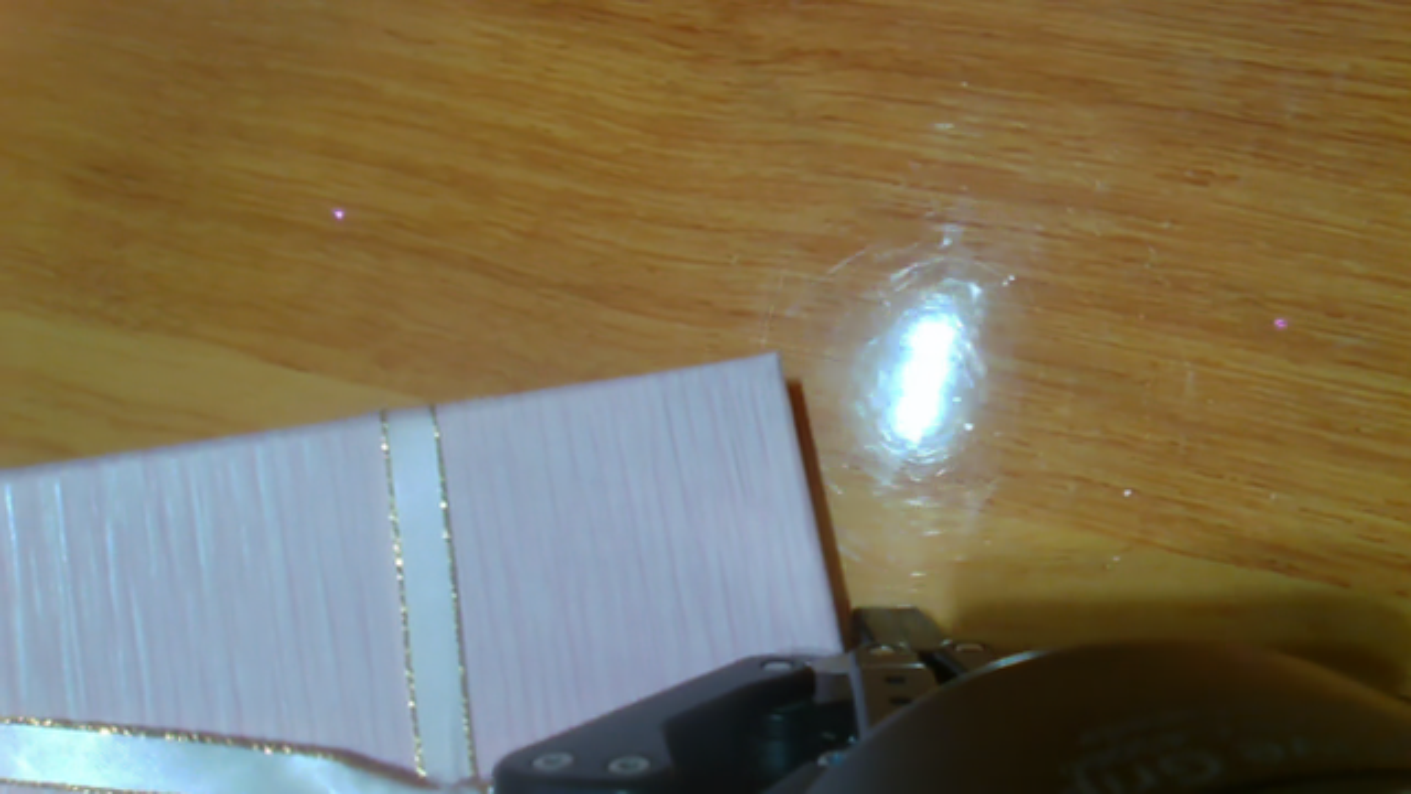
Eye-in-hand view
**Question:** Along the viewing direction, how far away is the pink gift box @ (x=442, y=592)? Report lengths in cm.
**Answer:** 19.7 centimetres.

